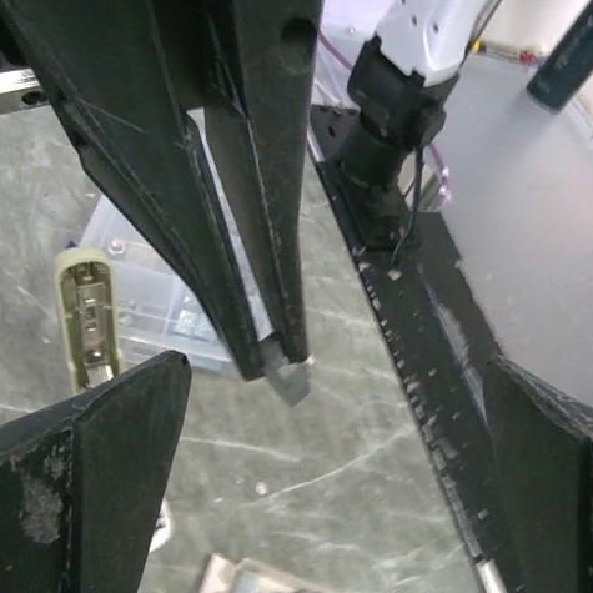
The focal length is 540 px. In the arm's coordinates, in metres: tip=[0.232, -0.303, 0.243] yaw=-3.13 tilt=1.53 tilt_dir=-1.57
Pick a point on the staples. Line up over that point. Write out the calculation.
Staples: at (286, 377)
Going straight down, the gripper lands at: (213, 542)
Gap right in the picture ≈ -0.011 m, ignoring height (the point only appears right of the landing spot because of the viewpoint)
Gap up in the picture ≈ -0.005 m, ignoring height (the point only appears above the landing spot because of the viewpoint)
Picture right, in the arm's axes = (cos(yaw), sin(yaw)) = (cos(-3.13), sin(-3.13)) = (-1.000, -0.012)
Picture up, in the arm's axes = (-sin(yaw), cos(yaw)) = (0.012, -1.000)
Move = gap right × picture right + gap up × picture up = -0.011 × (-1.000, -0.012) + (-0.005) × (0.012, -1.000) = (0.011, 0.005) m
Target = tip + move = (0.232, -0.303) + (0.011, 0.005) = (0.243, -0.298) m
Length of the move = √(0.011² + 0.005²) = 0.012 m
Lined up before moving (within 0.02 m)? 0.012 < 0.02, so yes
